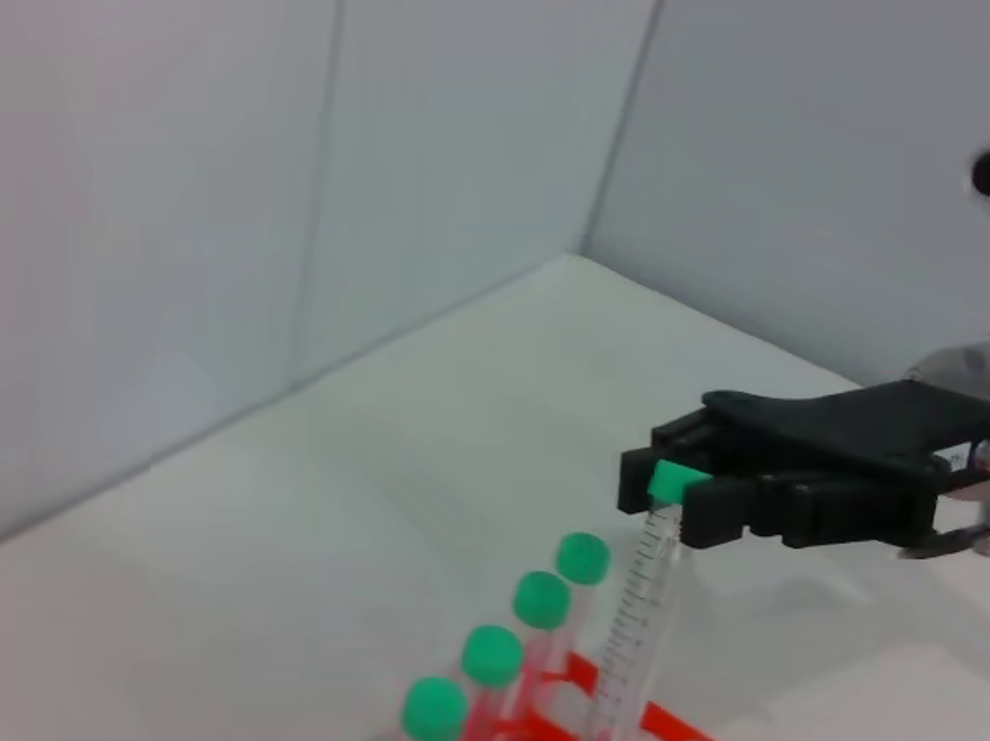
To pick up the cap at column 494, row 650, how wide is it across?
0.021 m

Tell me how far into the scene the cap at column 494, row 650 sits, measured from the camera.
0.377 m

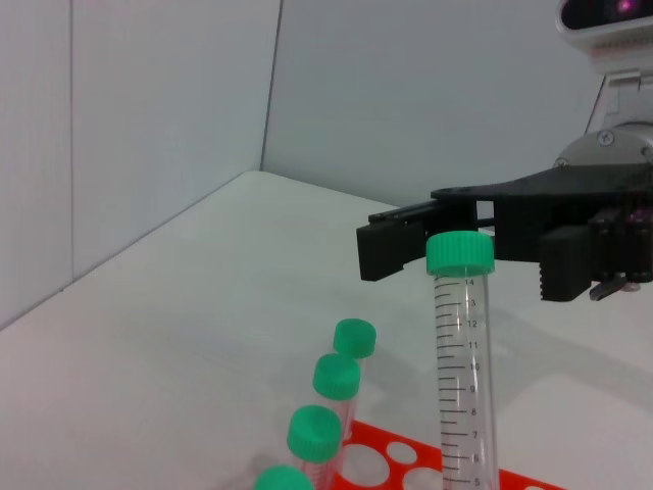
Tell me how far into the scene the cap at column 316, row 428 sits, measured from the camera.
0.243 m

